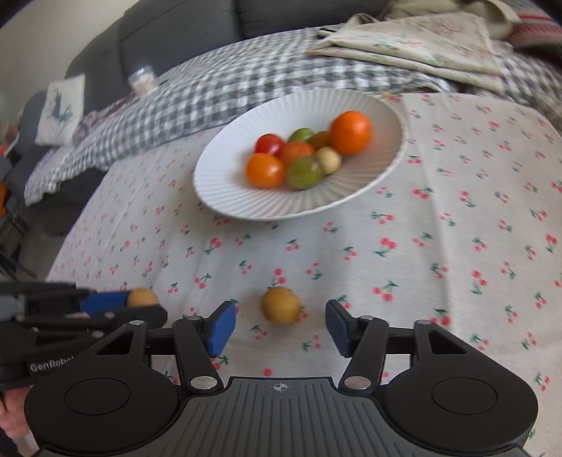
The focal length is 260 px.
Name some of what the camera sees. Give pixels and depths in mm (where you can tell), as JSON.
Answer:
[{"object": "grey sofa", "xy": [168, 39], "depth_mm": 705}, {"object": "pale cushion", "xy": [61, 110]}]

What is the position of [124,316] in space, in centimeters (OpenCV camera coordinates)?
(-10.3, 4.8, 14.5)

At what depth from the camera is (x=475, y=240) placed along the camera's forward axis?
164 mm

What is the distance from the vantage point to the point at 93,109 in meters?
0.933

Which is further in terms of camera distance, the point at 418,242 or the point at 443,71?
the point at 443,71

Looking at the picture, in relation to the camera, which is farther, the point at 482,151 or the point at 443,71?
the point at 443,71

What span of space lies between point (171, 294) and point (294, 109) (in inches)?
10.08

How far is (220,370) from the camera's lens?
0.173 metres

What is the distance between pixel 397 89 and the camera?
280mm

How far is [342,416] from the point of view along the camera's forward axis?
0.045 metres

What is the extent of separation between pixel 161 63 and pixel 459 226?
3.612 feet

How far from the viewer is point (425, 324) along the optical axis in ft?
0.269

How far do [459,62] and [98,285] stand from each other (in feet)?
1.929

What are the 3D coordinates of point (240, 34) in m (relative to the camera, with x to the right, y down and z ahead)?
(-0.145, -0.725, 0.692)

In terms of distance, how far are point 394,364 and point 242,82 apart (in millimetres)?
432

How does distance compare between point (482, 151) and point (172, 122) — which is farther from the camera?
point (172, 122)

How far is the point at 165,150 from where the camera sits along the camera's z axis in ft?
1.385

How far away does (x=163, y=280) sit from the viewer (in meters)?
0.241
